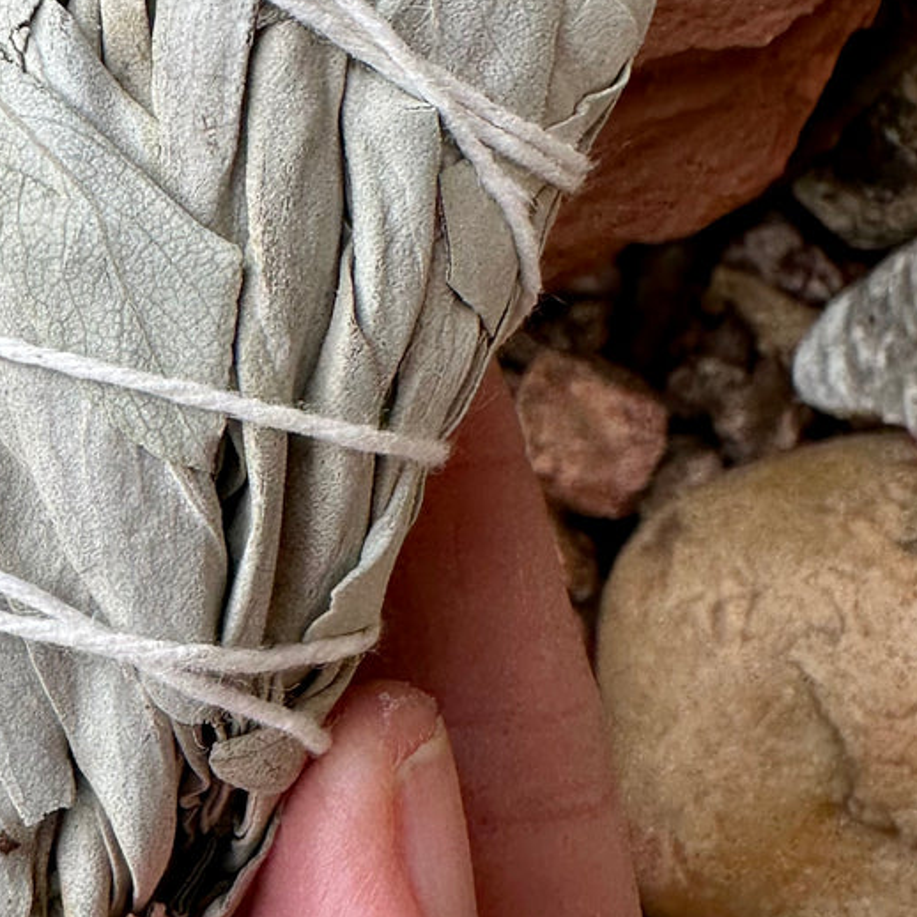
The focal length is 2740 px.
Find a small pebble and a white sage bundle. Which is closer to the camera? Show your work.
Small pebble: at (590, 432), depth ≈ 22.6 cm
White sage bundle: at (18, 577), depth ≈ 14.6 cm
Depths: 14.6 < 22.6
Closer: white sage bundle
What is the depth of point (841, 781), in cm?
21.0
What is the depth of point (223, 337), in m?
0.146
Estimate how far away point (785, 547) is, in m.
0.211
